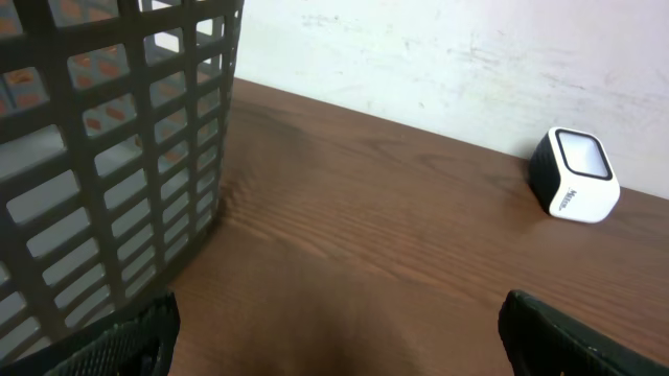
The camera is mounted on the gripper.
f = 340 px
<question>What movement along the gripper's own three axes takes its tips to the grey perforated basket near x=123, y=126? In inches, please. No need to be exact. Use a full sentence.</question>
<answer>The grey perforated basket near x=123, y=126 is 4 in to the left, 1 in up and 3 in forward.</answer>
